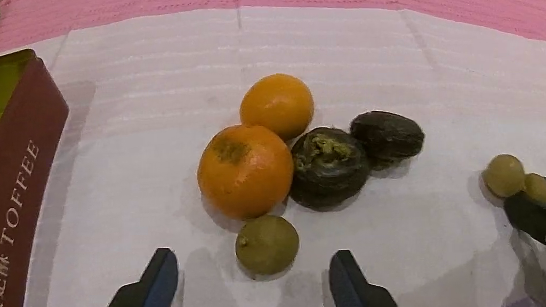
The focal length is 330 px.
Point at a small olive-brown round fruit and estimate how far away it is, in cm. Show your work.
Location: (267, 246)
Edges: (235, 255), (299, 237)
Size in pixels = sqrt((299 - 235)^2 + (255 - 237)^2) = 66 px
Actual size: about 2.6 cm
Depth = focal length * actual size / size in pixels = 330 * 2.6 / 66 = 13.0 cm
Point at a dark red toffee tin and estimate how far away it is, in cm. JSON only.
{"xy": [6, 235], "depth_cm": 12.4}
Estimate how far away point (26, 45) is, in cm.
25.3
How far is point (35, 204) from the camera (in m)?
0.154
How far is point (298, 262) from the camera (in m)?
0.141
